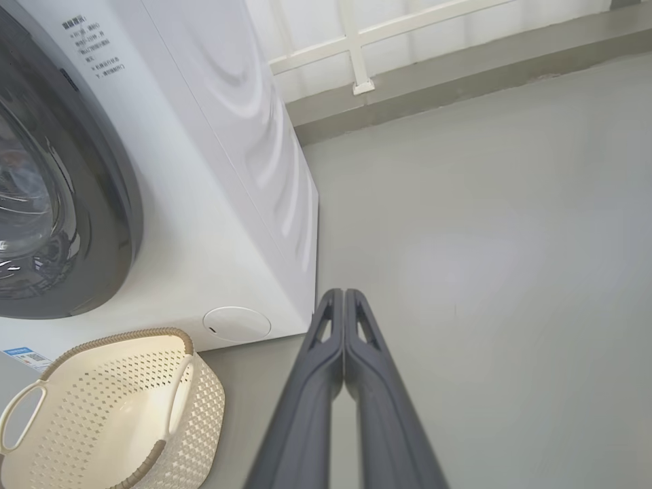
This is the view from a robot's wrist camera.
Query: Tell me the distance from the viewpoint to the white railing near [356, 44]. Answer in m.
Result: 0.886 meters
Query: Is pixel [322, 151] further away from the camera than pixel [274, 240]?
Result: Yep
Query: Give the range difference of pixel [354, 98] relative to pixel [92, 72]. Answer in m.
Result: 0.665 meters
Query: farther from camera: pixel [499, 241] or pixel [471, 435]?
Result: Pixel [499, 241]
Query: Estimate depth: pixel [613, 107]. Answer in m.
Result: 0.667 meters
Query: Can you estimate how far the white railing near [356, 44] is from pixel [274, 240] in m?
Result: 0.712 meters
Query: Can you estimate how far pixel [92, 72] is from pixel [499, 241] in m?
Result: 0.554 meters
